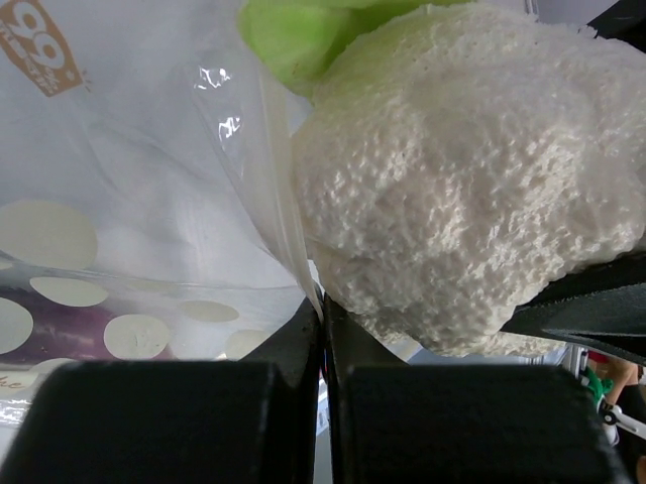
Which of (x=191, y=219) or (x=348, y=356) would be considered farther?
(x=191, y=219)

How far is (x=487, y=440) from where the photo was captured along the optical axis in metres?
0.030

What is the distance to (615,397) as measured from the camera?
136.6cm

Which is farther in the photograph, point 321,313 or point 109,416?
point 321,313

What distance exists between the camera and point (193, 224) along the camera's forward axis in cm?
30.8

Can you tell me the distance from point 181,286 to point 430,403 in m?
0.309

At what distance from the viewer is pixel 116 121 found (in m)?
0.265

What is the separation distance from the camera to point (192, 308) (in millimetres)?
322

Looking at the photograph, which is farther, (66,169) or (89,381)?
(66,169)

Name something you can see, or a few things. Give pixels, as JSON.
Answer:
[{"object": "cauliflower", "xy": [464, 193]}]

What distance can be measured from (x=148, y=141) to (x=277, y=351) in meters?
0.244

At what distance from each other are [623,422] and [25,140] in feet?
5.479

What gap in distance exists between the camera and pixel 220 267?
0.329 metres

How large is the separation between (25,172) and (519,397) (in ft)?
0.932

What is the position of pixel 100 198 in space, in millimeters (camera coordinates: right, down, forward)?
(-153, -29, 269)

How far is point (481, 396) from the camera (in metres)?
0.033

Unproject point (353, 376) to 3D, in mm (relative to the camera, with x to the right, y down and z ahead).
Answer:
(3, 14, 41)

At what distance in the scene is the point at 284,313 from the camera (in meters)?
0.365
